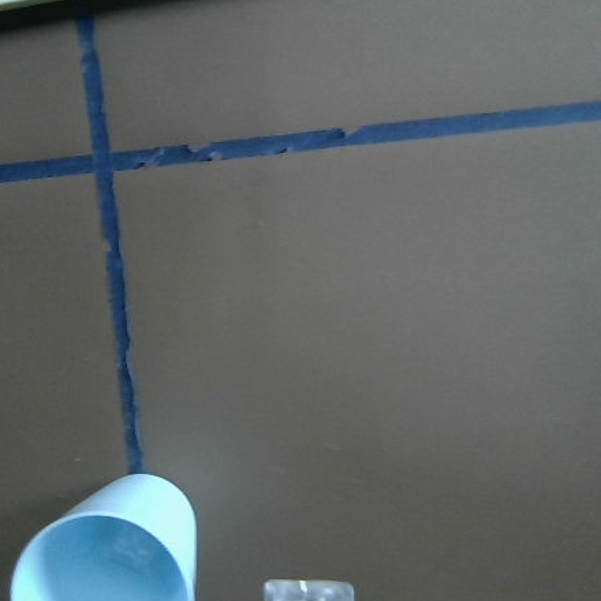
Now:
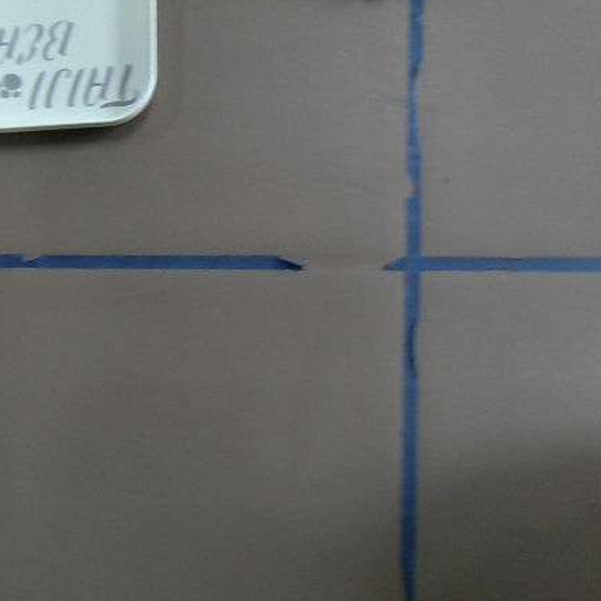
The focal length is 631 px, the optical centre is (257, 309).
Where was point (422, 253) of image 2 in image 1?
out of view
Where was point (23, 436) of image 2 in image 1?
[374, 358]
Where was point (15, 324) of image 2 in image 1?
[341, 220]
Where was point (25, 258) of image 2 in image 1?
[342, 133]
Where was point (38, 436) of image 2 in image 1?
[393, 356]
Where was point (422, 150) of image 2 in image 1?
out of view
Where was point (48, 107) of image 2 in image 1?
out of view
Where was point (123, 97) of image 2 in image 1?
out of view
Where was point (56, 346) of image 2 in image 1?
[400, 241]
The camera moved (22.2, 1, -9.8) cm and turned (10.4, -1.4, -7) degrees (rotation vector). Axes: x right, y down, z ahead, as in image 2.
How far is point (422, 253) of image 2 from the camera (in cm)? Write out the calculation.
In image 1: out of view, so can't triangulate
Estimated depth ≈ 42.5 cm
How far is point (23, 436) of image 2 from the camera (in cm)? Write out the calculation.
In image 1: (374, 358)
Lens distortion: small
Corrected for the turn = (374, 358) rotated by (-10.4, 1.4, 7) degrees = (380, 492)
Shift in x = 380 - 23 = 357 px
Pixels from centre = 380 - 257 = 123 px
Depth = (focal length * move right - pixels from centre * move ahead) / shift = (631 * 22.2 - 123 * (-9.8)) / 357 = (14008.2 - (-1205.4)) / 357 = 15213.6 / 357 = 42.6 cm
